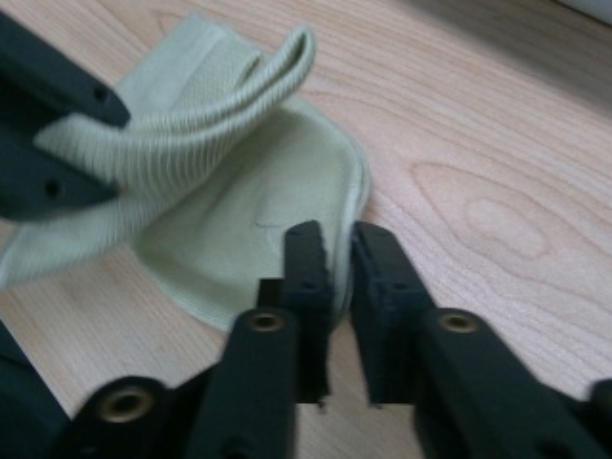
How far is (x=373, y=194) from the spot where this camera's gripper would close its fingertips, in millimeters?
29

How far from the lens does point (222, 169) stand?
0.417 ft

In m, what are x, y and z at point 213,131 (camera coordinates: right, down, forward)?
(-0.021, -0.023, 0.095)

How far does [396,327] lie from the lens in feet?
0.210

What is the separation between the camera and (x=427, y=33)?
0.143 meters

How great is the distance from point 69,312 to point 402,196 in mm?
119

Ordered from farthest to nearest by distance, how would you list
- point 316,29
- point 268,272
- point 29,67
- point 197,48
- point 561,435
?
point 316,29 → point 197,48 → point 268,272 → point 29,67 → point 561,435

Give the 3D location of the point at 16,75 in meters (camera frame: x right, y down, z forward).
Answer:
(-0.049, -0.026, 0.069)

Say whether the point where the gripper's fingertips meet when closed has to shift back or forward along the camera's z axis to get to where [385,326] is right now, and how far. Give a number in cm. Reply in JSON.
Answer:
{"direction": "back", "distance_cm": 4.9}

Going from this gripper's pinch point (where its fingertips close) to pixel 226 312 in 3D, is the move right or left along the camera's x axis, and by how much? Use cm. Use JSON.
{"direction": "left", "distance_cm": 2.9}

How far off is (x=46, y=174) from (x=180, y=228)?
0.056 meters

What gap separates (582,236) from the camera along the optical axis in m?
0.114

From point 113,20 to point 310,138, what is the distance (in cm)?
12.4

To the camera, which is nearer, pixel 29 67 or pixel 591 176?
pixel 29 67

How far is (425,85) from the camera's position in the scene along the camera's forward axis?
13.7 centimetres

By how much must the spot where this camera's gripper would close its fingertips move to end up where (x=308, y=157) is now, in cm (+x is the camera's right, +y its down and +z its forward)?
(-0.6, -2.7, 0.6)

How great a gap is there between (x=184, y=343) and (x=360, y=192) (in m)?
0.072

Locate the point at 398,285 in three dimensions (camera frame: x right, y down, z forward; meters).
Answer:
(0.015, 0.009, 0.066)

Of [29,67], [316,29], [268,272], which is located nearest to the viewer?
[29,67]

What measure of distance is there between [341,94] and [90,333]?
0.118 m

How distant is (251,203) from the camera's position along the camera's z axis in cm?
12.1

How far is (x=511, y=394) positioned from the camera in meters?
0.048

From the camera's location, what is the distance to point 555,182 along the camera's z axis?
0.391ft

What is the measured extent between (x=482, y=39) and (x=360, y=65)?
0.041 metres

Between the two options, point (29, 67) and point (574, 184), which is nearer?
point (29, 67)

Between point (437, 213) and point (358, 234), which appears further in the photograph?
point (437, 213)

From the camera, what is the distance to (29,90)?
0.235 feet
